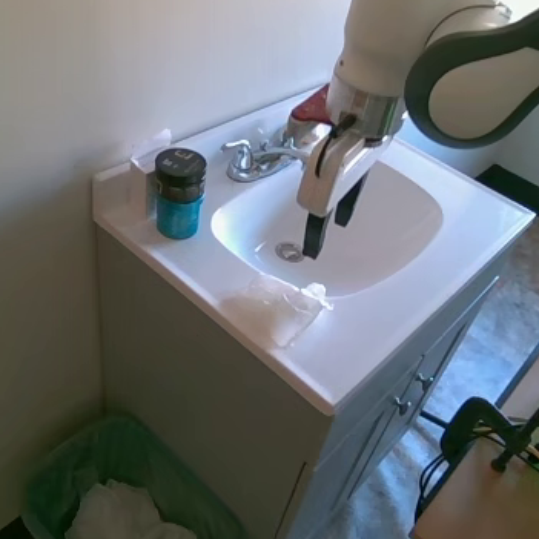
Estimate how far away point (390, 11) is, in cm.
54.4
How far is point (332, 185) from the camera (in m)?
0.613
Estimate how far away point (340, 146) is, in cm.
61.4
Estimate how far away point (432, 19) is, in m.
0.555
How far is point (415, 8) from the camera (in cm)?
54.1
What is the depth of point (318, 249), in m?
0.722
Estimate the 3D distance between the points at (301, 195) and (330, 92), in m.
0.111
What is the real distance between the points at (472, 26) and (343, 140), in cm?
16.3
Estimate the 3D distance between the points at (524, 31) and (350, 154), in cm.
20.2
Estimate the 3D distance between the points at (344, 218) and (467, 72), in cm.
33.0
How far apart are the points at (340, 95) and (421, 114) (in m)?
0.120
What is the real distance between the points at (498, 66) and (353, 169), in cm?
21.2
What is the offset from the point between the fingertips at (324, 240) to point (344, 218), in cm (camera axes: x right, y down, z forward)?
2.8, -2.9, 1.6
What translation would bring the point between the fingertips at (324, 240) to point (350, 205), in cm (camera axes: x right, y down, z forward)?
3.4, -4.5, -0.1
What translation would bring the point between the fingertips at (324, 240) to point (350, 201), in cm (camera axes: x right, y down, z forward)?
3.3, -4.9, -0.3
